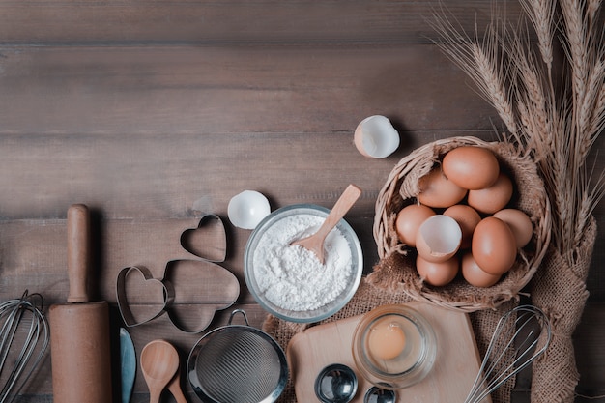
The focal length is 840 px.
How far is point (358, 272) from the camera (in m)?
0.909
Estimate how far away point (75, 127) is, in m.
0.944
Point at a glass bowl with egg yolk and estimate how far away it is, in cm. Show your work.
Position in the image: (393, 347)
Edge pixels: (369, 311), (417, 382)
Span in pixels = √((417 - 369)² + (382 - 311)²) = 86 px
Real span ≈ 9.1 cm
Depth = focal length × real span / span in pixels = 840 × 9.1 / 86 = 88.9 cm
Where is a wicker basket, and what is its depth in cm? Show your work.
Position in the image: (409, 193)
Edge pixels: (378, 244), (548, 209)
Span in pixels = √((548 - 378)² + (244 - 209)²) = 174 px
Real span ≈ 17.9 cm
Depth = focal length × real span / span in pixels = 840 × 17.9 / 174 = 86.4 cm
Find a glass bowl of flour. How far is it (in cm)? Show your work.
Position in the image: (301, 266)
Edge pixels: (248, 240), (356, 290)
Span in pixels = √((356 - 248)² + (290 - 240)²) = 119 px
Real span ≈ 12.8 cm
Depth = focal length × real span / span in pixels = 840 × 12.8 / 119 = 90.4 cm
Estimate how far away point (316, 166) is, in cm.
94.5
